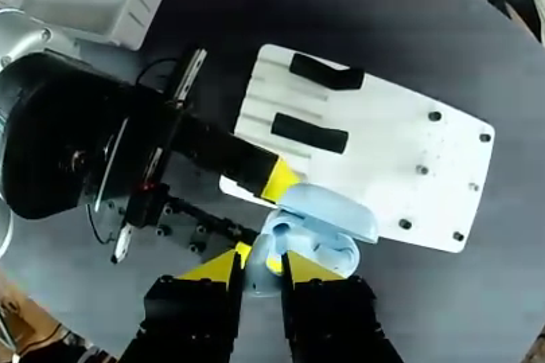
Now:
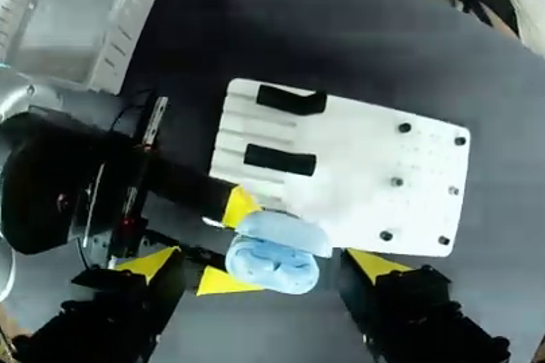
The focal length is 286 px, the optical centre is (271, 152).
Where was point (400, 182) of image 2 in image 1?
[425, 170]
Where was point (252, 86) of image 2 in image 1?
[285, 54]
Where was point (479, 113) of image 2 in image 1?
[503, 112]
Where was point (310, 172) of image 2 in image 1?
[340, 150]
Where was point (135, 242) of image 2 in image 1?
[155, 209]
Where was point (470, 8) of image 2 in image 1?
[495, 5]
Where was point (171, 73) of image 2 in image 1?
[197, 33]
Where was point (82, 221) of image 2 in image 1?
[96, 182]
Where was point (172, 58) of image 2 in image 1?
[200, 18]
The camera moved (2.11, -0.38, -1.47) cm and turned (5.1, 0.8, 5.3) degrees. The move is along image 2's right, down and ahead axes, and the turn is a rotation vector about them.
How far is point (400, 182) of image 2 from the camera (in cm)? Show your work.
Match in image 1: (425, 170)
Lens distortion: too large to triangulate
Depth ≈ 28.2 cm
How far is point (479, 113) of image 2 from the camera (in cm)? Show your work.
Match in image 1: (503, 112)
Lens distortion: too large to triangulate
Depth ≈ 29.9 cm
